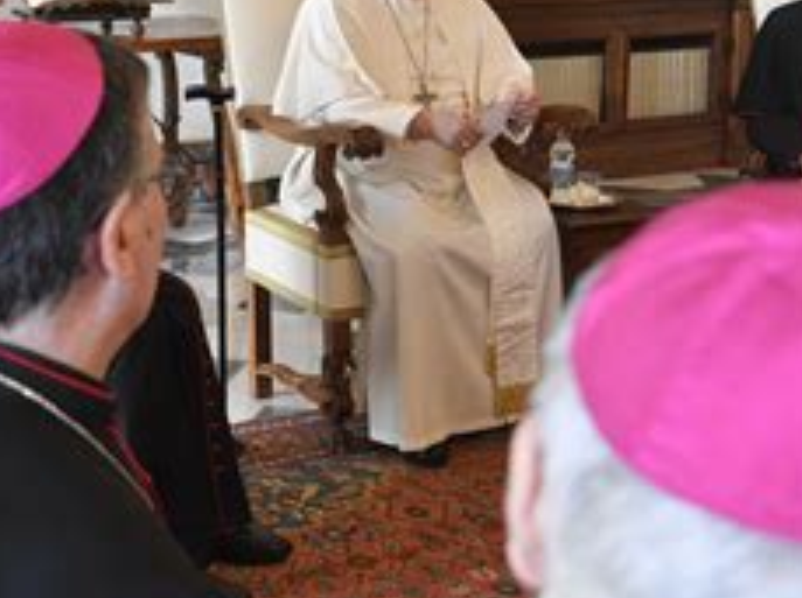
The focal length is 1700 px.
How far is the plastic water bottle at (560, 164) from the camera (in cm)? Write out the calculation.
Edge pixels: (564, 130), (561, 189)
Physical size ~ 16.5 cm
Apparent size = sqrt((564 - 561)**2 + (189 - 130)**2) = 59 px
Distance = focal length * physical size / apparent size = 1700 * 16.5 / 59 = 475.4 cm
